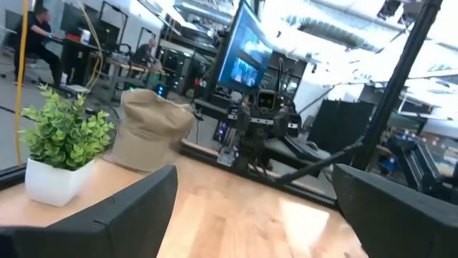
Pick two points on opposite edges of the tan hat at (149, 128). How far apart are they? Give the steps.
Physical size ≈ 19.7 cm
Edges: (134, 169), (162, 97)
Size in pixels = √((162 − 134)² + (169 − 97)²) = 77 px
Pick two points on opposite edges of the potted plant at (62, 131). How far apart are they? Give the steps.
Physical size ≈ 16.2 cm
Edges: (26, 191), (84, 97)
Size in pixels = √((84 − 26)² + (191 − 97)²) = 110 px
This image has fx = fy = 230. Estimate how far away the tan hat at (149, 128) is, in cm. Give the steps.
Distance from the camera = focal length × physical size ÷ size in pixels = 230 × 19.7 ÷ 77 = 58.8 cm
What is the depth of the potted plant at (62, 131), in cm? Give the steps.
Distance from the camera = focal length × physical size ÷ size in pixels = 230 × 16.2 ÷ 110 = 33.9 cm
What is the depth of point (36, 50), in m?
3.94
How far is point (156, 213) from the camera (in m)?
0.08
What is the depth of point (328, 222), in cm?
65.7
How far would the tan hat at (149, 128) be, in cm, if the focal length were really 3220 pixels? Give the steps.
Distance from the camera = focal length × physical size ÷ size in pixels = 3220 × 19.7 ÷ 77 = 823.8 cm
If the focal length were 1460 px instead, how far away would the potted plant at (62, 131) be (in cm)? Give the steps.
Distance from the camera = focal length × physical size ÷ size in pixels = 1460 × 16.2 ÷ 110 = 215.0 cm
